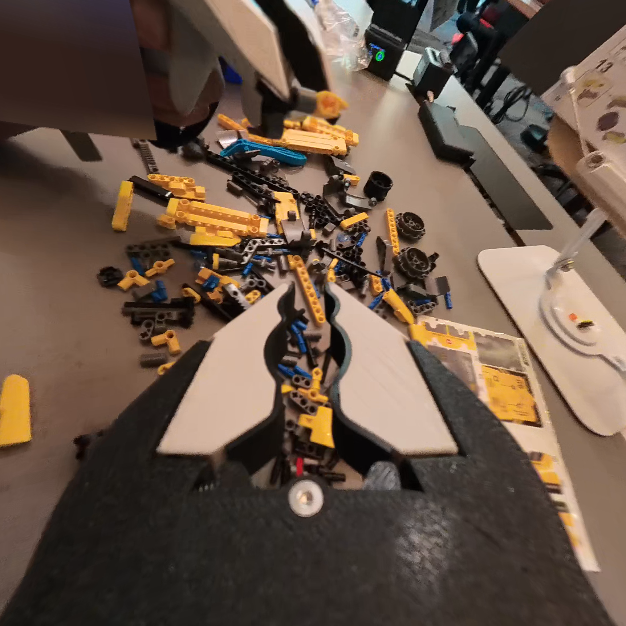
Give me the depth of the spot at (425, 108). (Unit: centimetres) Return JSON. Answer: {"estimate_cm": 49.0}
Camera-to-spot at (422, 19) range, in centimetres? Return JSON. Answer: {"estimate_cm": 320.5}
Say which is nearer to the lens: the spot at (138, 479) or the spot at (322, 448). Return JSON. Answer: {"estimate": "spot at (138, 479)"}
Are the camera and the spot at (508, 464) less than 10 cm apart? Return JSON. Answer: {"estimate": true}
